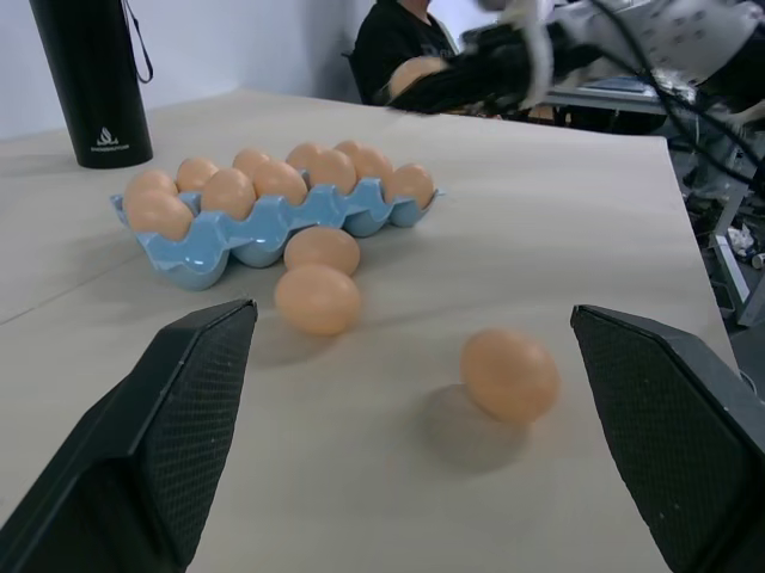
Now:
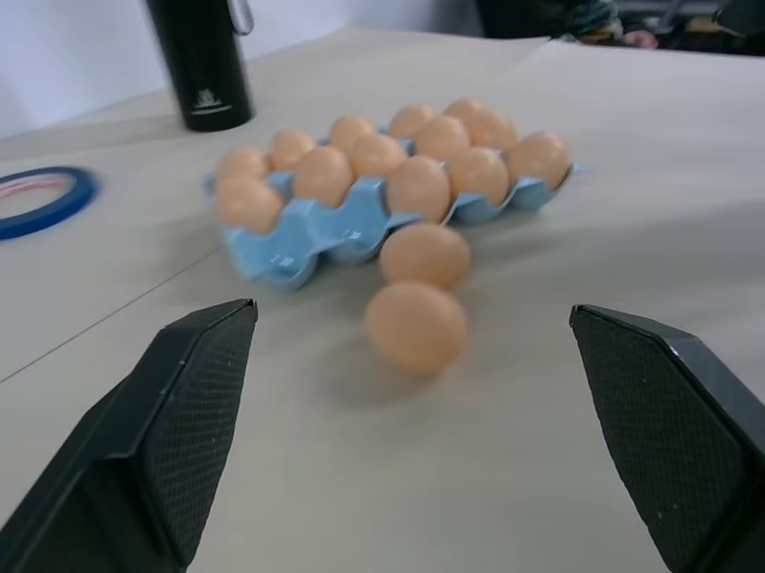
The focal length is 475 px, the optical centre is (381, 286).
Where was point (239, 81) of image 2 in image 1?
[138, 123]
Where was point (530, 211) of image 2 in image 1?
[405, 228]
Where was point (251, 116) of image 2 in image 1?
[148, 157]
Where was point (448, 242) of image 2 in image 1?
[342, 240]
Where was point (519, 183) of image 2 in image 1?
[396, 200]
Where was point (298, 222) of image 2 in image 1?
[209, 229]
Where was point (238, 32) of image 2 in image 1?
[138, 79]
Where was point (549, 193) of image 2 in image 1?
[420, 211]
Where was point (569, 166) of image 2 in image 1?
[435, 190]
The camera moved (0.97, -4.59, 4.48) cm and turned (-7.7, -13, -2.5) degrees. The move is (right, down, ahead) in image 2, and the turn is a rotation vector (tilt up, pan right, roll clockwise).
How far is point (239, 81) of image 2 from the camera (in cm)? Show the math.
Same point in image 1: (138, 123)
Lens distortion: small
Corrected for the turn = (138, 123) rotated by (7.7, 13, 2.5) degrees = (261, 57)
Shift in y = 57 - 81 = -24 px
Pixels from centre = 57 - 286 = -229 px
Depth = (focal length * move down - pixels from centre * move ahead) / shift = (475 * (-4.59) - (-229) * 4.48) / (-24) = (-2180.25 - (-1025.92)) / (-24) = -1154.33 / (-24) = 48.1 cm
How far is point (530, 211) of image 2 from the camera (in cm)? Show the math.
Same point in image 1: (405, 228)
Lens distortion: small
Corrected for the turn = (405, 228) rotated by (7.7, 13, 2.5) degrees = (523, 161)
Shift in y = 161 - 211 = -50 px
Pixels from centre = 161 - 286 = -125 px
Depth = (focal length * move down - pixels from centre * move ahead) / shift = (475 * (-4.59) - (-125) * 4.48) / (-50) = (-2180.25 - (-560)) / (-50) = -1620.25 / (-50) = 32.4 cm
